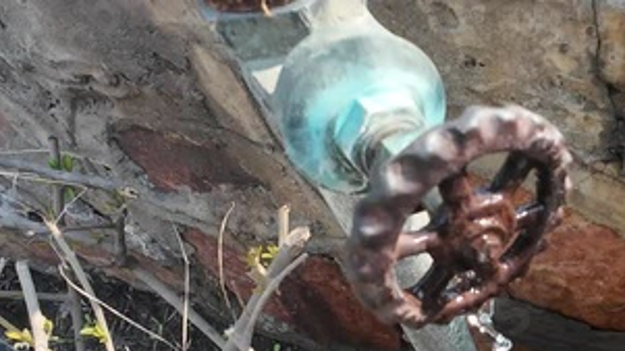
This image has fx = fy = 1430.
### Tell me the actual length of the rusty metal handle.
~7.0 centimeters.

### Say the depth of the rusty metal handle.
~38.3 centimeters.

